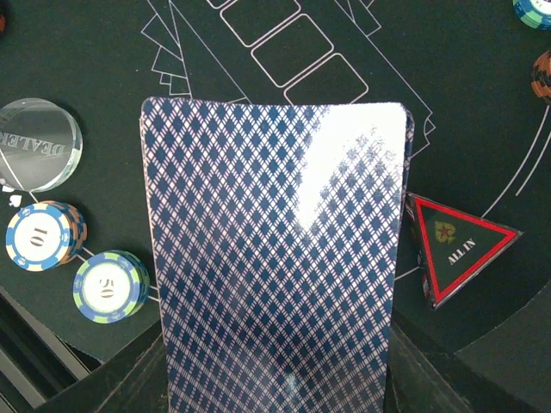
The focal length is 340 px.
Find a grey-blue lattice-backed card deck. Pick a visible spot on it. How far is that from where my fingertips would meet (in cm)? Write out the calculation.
Where the fingertips would meet: pixel (281, 324), depth ≈ 9.6 cm
Grey-blue lattice-backed card deck: pixel (274, 201), depth ≈ 7.2 cm
Ahead = object depth − fingertip depth = 7.2 − 9.6 = -2.4 cm
Right of the fingertips ≈ -0.2 cm
Down from the fingertips ≈ -3.4 cm
Straight-line distance = √(ahead² + right² + down²) = √((-2.4)² + (-0.2)² + (-3.4)²) = 4.2 cm
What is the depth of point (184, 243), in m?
0.072
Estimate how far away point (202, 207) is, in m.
0.071
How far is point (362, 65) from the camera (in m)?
0.215
